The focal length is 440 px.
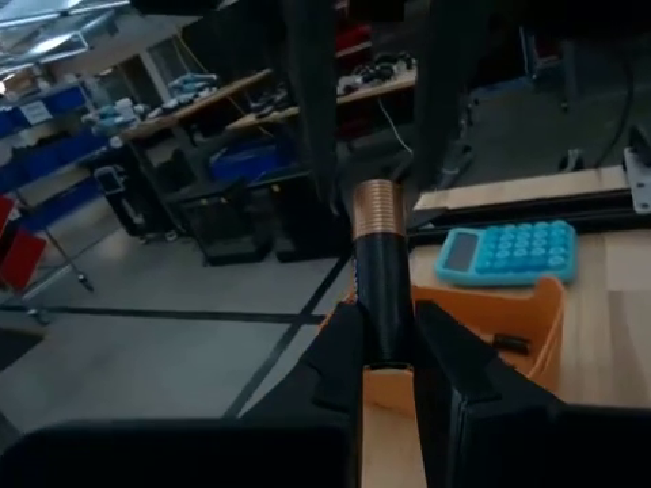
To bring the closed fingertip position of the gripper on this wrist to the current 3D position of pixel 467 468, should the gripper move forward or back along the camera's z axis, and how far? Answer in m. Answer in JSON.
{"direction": "back", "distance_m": 0.053}

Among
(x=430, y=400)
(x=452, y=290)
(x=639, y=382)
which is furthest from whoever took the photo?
(x=452, y=290)

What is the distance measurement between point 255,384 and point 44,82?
170.82 inches

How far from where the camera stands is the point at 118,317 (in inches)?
112.45

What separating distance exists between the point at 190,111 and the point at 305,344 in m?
2.108

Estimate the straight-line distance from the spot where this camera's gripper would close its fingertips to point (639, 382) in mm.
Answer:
351

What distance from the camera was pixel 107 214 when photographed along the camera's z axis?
4336mm

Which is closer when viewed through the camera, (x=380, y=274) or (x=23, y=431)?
(x=380, y=274)

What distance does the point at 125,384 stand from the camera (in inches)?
84.57

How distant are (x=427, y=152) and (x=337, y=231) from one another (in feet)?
7.903

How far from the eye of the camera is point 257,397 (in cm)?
173.0

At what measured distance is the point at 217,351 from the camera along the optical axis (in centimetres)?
212.2

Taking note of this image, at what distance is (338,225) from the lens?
2506mm

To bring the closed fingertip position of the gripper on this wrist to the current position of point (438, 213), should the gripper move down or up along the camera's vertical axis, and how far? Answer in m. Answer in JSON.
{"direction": "up", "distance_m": 0.067}

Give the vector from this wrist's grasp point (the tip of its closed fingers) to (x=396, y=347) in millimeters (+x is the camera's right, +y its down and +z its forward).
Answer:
(4, 2, -16)

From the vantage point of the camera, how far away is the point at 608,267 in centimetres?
47.1

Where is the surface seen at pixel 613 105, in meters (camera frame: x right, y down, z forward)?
(1.866, -0.900, 2.798)

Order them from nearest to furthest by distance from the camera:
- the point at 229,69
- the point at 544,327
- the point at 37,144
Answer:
the point at 544,327
the point at 229,69
the point at 37,144

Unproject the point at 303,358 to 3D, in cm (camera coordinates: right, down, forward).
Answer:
(-0.4, 2.0, 7.5)

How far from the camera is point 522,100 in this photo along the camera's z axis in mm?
3507

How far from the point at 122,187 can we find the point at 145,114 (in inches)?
24.85

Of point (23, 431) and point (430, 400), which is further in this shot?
point (23, 431)

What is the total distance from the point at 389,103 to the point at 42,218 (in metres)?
3.148

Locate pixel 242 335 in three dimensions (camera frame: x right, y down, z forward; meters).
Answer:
(-0.410, 0.451, 2.163)

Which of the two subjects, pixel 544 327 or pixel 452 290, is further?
pixel 452 290

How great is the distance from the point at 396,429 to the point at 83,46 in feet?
17.869

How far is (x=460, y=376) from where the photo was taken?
2.65 inches
